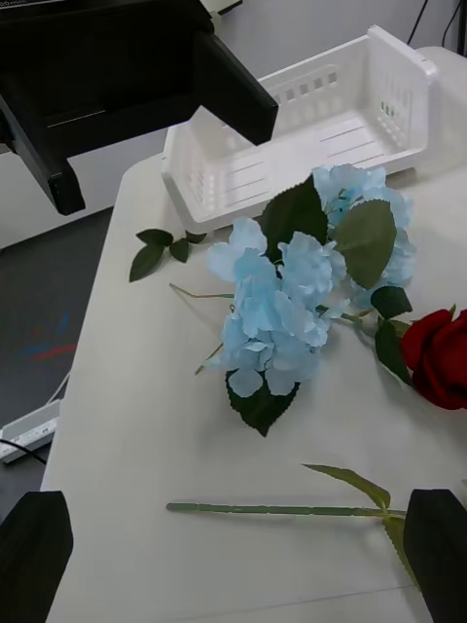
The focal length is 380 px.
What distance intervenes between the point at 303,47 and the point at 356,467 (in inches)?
87.45

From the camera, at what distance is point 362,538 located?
27.3 cm

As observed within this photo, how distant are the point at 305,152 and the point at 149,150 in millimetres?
1923

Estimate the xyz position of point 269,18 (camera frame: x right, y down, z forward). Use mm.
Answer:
(201, -1431, 1834)

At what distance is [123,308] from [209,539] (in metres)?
0.341

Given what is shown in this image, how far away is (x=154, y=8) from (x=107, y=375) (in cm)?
38.7

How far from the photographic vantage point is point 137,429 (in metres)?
0.405

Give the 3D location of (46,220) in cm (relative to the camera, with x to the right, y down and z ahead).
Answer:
(-123.7, -62.7, 258.0)

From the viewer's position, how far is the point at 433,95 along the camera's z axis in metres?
0.456

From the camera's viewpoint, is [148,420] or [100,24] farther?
[148,420]

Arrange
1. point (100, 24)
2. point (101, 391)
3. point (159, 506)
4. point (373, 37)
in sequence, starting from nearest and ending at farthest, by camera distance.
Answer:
point (100, 24) → point (159, 506) → point (101, 391) → point (373, 37)

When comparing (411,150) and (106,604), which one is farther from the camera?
(411,150)

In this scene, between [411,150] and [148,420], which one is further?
[411,150]

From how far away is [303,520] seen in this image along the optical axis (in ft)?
0.966

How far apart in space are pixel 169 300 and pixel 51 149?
384mm

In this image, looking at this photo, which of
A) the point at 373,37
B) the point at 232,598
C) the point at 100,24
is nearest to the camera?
the point at 100,24

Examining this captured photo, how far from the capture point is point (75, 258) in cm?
236.9

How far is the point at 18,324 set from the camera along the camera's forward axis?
208.9cm

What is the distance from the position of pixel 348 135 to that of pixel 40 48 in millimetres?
583

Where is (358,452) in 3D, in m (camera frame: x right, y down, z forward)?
(0.107, 0.115, 0.313)

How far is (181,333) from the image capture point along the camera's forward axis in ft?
1.564

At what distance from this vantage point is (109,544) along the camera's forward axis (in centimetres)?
33.4

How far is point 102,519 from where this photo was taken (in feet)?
1.153
